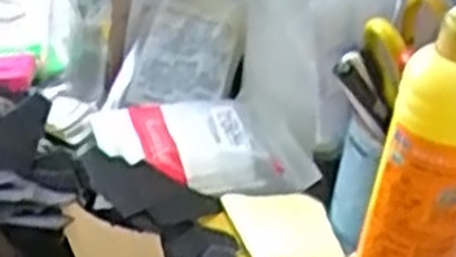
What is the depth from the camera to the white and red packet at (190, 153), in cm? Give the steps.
Edge pixels: (102, 152), (299, 144)
Physical span across the view ~ 15.9 cm
Apparent span = sqrt((299 - 102)**2 + (152 - 144)**2) = 197 px
Focal length ~ 930 px
Depth = focal length * physical span / apparent span = 930 * 15.9 / 197 = 75.1 cm
